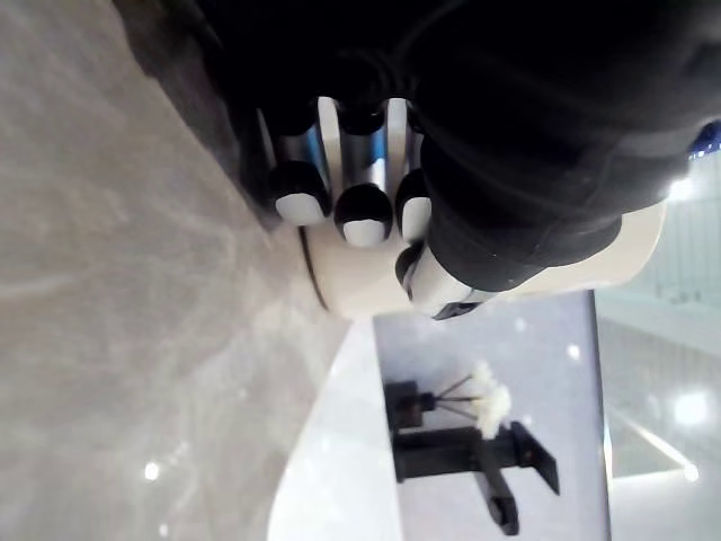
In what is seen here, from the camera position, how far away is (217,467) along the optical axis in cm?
6.2

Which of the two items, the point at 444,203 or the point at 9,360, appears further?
the point at 444,203

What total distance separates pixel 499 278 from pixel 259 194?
74mm

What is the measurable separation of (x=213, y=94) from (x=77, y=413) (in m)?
0.068

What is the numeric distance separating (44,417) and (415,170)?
3.53 inches

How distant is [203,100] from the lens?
68 mm

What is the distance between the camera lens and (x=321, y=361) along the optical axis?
157 millimetres

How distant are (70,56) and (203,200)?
0.041 m

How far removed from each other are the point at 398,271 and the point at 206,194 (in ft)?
0.213

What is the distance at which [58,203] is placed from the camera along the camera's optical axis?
0.120ft

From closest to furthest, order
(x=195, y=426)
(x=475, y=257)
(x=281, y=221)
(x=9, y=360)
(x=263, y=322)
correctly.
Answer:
(x=9, y=360), (x=195, y=426), (x=475, y=257), (x=263, y=322), (x=281, y=221)

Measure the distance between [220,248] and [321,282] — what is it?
0.070m

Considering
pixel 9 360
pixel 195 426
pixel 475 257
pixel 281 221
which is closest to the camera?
pixel 9 360

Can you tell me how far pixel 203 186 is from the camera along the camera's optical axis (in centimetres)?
7.5

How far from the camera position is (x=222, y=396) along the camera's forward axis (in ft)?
0.216

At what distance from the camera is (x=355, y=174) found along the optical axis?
4.80 inches

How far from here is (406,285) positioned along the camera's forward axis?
0.116 m

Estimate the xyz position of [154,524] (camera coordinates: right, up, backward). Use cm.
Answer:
(-3.0, -3.3, -4.6)

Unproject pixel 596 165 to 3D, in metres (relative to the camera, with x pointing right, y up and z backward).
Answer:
(0.033, 0.017, -0.049)

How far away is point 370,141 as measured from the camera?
10.9 centimetres

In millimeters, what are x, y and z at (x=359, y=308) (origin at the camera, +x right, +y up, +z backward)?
(-5, -13, -168)

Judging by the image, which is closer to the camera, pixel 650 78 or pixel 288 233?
pixel 650 78
